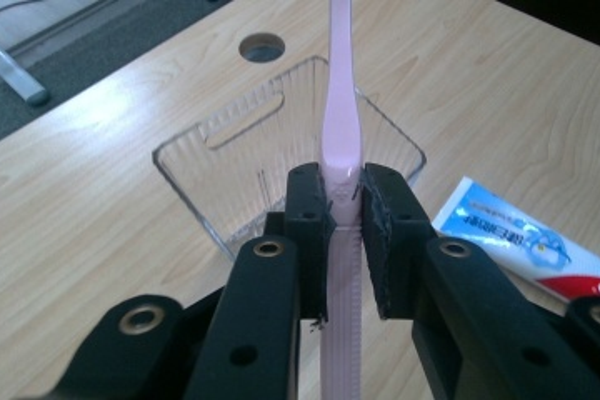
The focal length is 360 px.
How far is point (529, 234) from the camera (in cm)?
25.9
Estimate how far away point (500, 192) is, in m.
0.30
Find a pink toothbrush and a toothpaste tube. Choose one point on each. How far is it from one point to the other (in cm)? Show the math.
Pink toothbrush: pixel (340, 140), depth: about 9.6 cm
Toothpaste tube: pixel (479, 219), depth: about 27.3 cm
Offset in the image plane: about 11.9 cm
Depth offset = 27.3 - 9.6 = 17.7 cm
Total distance = sqrt(offset in the image plane^2 + depth offset^2) = sqrt(11.9^2 + 17.7^2) = 21.3 cm
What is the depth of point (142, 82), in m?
0.35
